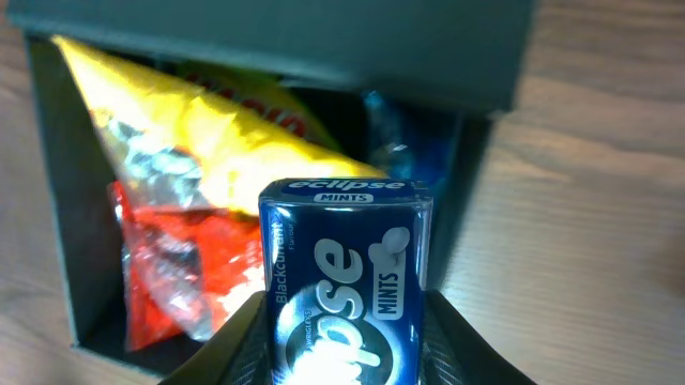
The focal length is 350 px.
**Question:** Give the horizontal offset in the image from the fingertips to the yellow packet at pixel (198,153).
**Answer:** About 2.4 in to the left.

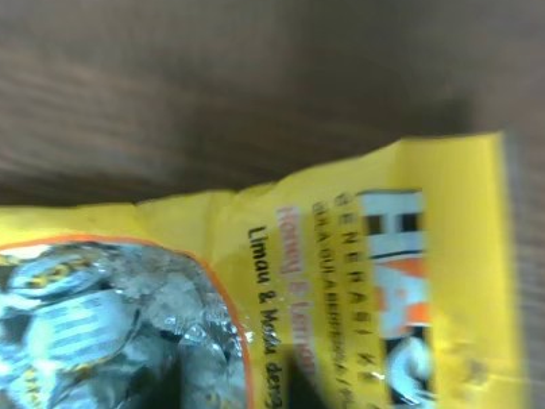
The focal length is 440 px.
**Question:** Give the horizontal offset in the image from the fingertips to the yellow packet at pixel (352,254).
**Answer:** About 1.0 in to the right.

